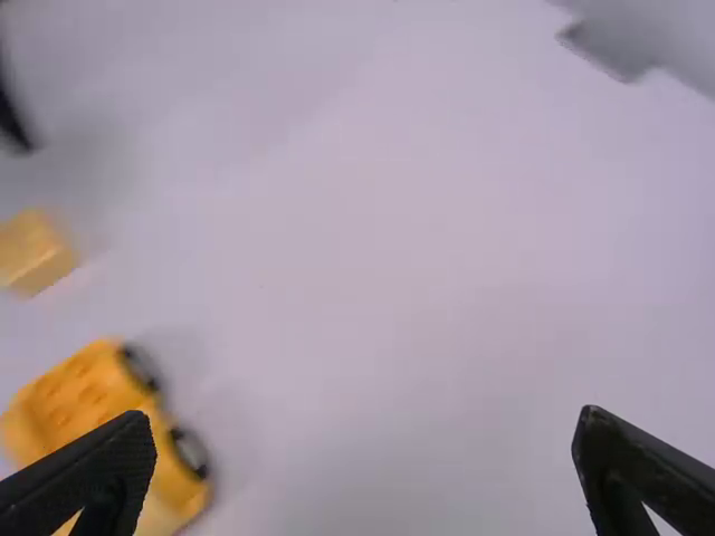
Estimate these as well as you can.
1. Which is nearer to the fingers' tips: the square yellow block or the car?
the car
